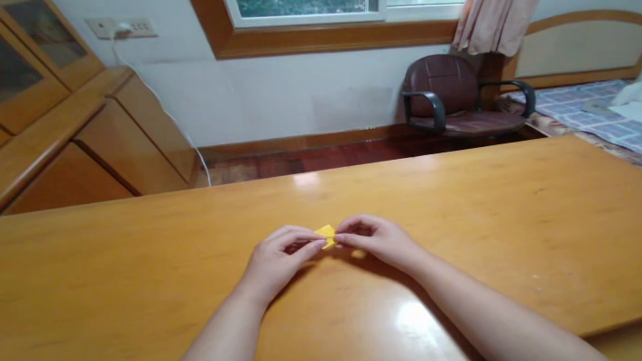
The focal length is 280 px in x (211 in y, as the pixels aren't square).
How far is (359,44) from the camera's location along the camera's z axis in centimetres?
157.6

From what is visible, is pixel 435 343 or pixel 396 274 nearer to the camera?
pixel 435 343

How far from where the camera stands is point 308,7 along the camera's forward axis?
15.722 feet

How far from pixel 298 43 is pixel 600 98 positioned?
176.2 cm

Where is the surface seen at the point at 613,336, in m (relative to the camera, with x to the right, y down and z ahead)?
(0.615, 0.436, 0.477)

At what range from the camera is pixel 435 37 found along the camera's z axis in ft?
5.158

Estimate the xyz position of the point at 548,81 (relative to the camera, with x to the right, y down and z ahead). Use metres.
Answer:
(1.405, -0.819, 1.659)

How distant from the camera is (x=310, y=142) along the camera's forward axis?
6.383ft

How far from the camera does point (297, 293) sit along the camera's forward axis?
37.6cm

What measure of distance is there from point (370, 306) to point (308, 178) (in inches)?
14.03

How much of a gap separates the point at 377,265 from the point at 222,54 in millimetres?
1641

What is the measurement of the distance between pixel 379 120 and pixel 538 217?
1.626 metres

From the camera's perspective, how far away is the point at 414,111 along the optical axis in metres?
1.626

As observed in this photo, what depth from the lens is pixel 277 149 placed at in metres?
1.993

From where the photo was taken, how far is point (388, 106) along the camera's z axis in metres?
1.887

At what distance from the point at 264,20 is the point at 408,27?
0.715m

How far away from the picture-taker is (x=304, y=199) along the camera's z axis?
544mm

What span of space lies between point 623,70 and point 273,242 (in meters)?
2.648

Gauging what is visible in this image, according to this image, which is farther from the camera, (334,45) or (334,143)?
(334,143)

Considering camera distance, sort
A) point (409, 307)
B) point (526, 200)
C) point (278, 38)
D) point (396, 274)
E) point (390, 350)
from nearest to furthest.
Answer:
point (390, 350), point (409, 307), point (396, 274), point (526, 200), point (278, 38)

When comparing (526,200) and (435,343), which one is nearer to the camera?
(435,343)

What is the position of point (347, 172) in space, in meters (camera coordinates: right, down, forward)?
(0.060, -0.021, 0.623)

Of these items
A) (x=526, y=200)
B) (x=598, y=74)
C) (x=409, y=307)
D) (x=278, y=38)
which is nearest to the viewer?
(x=409, y=307)
